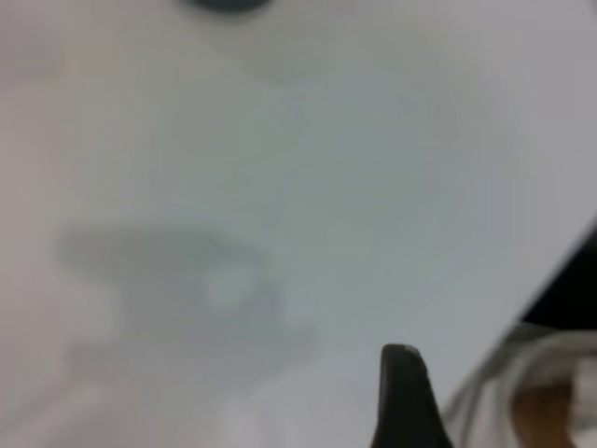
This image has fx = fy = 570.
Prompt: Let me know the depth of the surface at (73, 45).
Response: 36 cm.

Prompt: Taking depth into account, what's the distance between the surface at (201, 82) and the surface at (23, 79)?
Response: 11 cm.

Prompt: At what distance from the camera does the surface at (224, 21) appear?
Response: 40 cm.

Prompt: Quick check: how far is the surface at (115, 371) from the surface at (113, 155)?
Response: 14 cm.

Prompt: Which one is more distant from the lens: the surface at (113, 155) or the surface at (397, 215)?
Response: The surface at (397, 215).

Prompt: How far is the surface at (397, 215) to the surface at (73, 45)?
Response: 26 cm.

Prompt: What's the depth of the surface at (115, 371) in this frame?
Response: 36 cm.

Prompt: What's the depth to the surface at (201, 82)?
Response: 39 cm.

